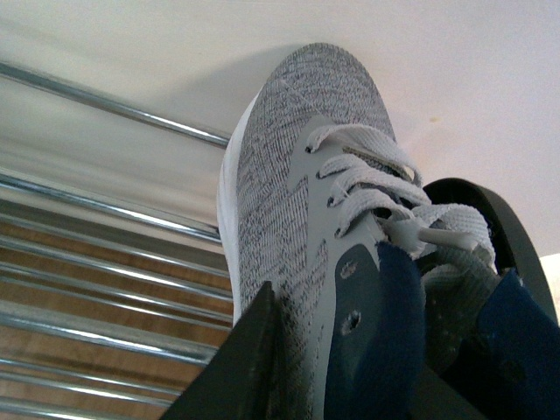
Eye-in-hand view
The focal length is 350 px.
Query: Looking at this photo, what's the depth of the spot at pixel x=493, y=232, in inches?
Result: It's about 6.2in away.
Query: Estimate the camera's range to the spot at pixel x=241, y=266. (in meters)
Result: 0.115m.
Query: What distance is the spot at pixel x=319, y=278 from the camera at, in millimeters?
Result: 80mm, roughly.
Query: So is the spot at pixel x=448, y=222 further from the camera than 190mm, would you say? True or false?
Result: False
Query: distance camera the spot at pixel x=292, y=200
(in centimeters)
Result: Its depth is about 10.5cm.
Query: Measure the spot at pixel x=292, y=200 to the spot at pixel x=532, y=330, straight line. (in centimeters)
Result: 6.6cm or so.
